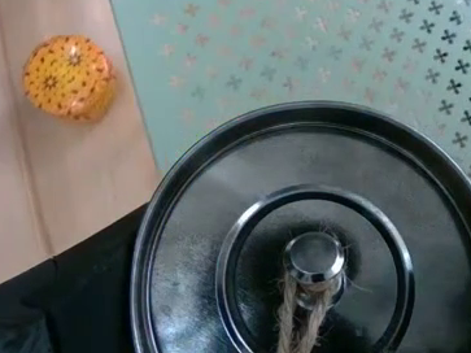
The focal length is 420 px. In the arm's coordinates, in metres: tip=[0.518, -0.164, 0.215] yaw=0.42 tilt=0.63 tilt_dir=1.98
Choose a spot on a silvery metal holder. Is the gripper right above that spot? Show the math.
Silvery metal holder: at (317, 260)
Spot straight below the gripper: (318, 224)
Error right in the picture ≈ -0.003 m
Error up in the picture ≈ -0.010 m
Picture right, in the arm's axes = (cos(yaw), sin(yaw)) = (cos(0.42), sin(0.42)) = (0.913, 0.408)
Picture up, in the arm's axes = (-sin(yaw), cos(yaw)) = (-0.408, 0.913)
Move = error right × picture right + error up × picture up = -0.003 × (0.913, 0.408) + (-0.010) × (-0.408, 0.913) = (0.001, -0.010) m
New position = tip + move = (0.518, -0.164) + (0.001, -0.010) = (0.519, -0.174) m
Length of the move = √(0.001² + (-0.010)²) = 0.010 m
Lined up (within 0.02 m)? 0.010 < 0.02, so yes
